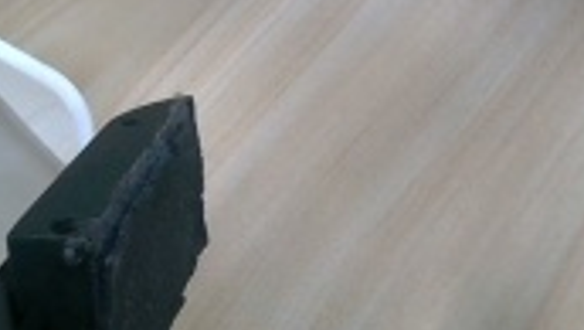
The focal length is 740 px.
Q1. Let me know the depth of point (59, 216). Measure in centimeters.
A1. Its depth is about 7.4 centimeters.

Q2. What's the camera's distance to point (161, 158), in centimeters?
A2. Depth: 8.7 centimeters.

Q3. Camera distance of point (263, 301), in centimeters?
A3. I'd say 17.3 centimeters.

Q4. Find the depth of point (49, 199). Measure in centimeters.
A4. It's about 7.8 centimeters away.

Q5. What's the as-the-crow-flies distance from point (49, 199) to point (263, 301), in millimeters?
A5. I get 100 millimeters.

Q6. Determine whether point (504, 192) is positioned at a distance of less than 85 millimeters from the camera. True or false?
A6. False.

